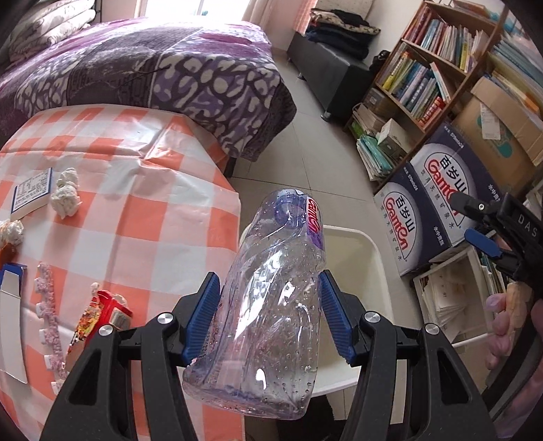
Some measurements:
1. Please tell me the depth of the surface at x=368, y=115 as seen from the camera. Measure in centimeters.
90.9 centimeters
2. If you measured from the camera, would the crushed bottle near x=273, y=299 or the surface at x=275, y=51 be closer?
the crushed bottle near x=273, y=299
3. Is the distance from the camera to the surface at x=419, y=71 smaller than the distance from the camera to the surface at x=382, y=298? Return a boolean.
false
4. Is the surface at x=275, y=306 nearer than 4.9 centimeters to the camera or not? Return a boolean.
false
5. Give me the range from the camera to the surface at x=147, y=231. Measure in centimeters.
22.0 centimeters
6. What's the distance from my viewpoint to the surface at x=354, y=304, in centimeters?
8.7 centimeters
